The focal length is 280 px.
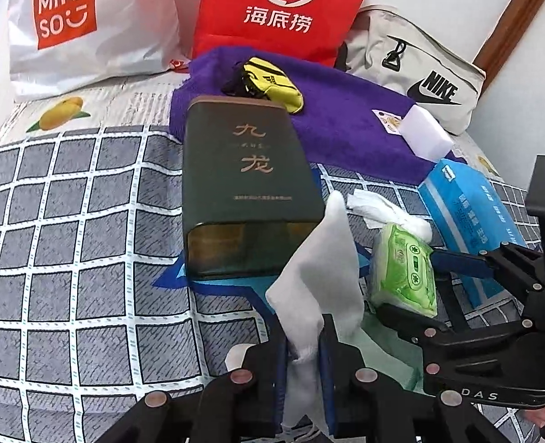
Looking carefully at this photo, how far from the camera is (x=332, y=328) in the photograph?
99 mm

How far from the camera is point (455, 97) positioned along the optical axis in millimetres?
421

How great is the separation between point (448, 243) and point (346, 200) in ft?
0.407

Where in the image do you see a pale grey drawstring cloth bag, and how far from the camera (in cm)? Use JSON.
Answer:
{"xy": [324, 272], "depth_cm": 12.3}

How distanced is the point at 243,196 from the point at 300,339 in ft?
0.250

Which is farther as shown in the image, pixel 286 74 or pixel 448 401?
pixel 286 74

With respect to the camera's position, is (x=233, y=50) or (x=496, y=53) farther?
(x=496, y=53)

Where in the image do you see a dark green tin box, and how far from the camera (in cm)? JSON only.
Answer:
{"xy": [243, 182], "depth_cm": 14.5}

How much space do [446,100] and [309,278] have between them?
0.512 metres

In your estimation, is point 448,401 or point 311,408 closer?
point 448,401

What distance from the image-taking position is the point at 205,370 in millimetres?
132

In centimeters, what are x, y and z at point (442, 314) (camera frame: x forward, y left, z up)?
(19.6, -14.5, -7.8)

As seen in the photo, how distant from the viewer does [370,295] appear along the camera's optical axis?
0.182 m

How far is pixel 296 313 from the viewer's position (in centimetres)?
9.9

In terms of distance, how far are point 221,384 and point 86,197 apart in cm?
18.3

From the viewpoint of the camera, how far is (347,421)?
5.6 cm

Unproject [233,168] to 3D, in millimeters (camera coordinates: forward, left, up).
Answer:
(150, 22, 29)

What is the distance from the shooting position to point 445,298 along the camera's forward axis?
8.20 inches

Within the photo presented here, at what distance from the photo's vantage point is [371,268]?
0.194 m

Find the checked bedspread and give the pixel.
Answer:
(58, 227)
